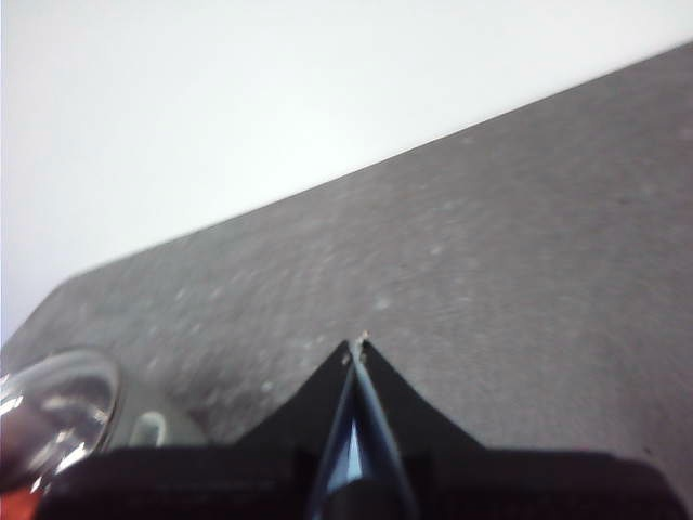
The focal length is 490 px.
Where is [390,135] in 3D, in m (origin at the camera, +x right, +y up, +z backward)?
(0.055, 0.192, -0.764)

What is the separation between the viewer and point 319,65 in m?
0.707

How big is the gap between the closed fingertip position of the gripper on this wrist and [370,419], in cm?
3.7

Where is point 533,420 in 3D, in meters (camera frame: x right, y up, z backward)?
(0.125, -0.114, -0.344)

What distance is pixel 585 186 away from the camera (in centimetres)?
50.6

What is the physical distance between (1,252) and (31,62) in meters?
0.453

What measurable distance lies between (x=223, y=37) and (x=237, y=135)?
5.93 inches

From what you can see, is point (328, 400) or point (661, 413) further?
point (661, 413)

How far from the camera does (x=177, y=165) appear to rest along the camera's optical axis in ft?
2.757

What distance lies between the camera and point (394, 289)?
0.521 m

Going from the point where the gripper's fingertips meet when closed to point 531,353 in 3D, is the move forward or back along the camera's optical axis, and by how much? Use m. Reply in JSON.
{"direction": "forward", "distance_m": 0.251}

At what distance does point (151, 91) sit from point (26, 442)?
537mm

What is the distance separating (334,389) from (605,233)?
418 millimetres

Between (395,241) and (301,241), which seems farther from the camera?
(301,241)

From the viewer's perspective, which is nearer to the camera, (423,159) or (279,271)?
(279,271)

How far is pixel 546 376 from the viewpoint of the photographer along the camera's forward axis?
0.364 m

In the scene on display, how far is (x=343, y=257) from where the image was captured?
0.614 meters

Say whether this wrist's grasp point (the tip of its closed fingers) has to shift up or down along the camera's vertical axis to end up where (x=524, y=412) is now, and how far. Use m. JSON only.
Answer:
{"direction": "down", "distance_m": 0.084}

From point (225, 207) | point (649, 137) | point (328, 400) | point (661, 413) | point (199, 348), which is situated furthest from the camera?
point (225, 207)

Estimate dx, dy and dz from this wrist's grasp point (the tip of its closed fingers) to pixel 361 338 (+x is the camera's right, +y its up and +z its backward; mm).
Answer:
(6, -54, -352)

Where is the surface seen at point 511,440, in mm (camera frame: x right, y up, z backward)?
(108, -126, -340)

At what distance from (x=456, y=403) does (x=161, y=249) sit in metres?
0.706

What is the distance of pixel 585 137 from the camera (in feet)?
1.878

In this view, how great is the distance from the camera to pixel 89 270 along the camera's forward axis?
101.6 centimetres

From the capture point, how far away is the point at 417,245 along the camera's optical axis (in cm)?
56.2

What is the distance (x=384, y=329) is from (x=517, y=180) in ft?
0.799

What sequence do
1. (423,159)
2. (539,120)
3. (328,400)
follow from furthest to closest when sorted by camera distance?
(423,159)
(539,120)
(328,400)
